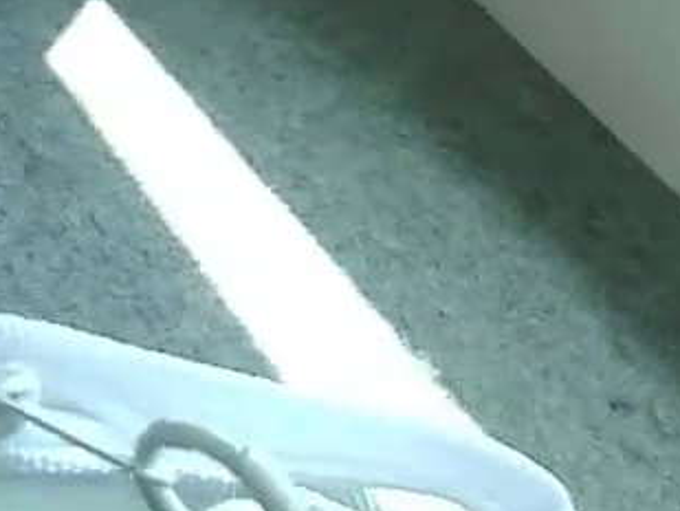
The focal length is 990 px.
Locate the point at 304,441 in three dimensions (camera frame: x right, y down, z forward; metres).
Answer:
(-0.005, 0.028, 0.145)

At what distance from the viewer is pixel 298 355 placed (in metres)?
0.411

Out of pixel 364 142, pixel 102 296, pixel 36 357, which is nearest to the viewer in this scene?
pixel 36 357

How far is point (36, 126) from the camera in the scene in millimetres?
450

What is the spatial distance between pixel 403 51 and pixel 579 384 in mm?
212

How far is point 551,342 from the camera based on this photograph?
0.452 meters

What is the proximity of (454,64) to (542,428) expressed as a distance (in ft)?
0.734

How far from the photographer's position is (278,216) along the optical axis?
455 millimetres

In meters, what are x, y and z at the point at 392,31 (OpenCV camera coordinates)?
(0.029, -0.121, 0.558)

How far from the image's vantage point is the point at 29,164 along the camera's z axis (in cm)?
43.6

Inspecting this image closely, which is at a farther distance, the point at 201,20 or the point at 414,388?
the point at 201,20

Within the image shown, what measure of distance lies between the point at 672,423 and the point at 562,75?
22.2 cm

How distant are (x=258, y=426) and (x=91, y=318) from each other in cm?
26.5

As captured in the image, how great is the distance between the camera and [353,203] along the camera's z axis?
1.552ft

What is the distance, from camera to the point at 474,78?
553 millimetres

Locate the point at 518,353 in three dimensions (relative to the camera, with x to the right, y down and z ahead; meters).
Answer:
(0.080, 0.044, 0.443)

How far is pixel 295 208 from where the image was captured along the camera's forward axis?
0.462 m

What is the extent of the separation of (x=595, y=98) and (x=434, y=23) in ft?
0.323

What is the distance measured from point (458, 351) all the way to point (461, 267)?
0.048 metres

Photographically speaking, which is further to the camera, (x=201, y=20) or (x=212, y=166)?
(x=201, y=20)

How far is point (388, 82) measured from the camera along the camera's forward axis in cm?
53.2

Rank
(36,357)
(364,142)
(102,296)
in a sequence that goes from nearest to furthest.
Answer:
(36,357) < (102,296) < (364,142)

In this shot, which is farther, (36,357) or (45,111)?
(45,111)
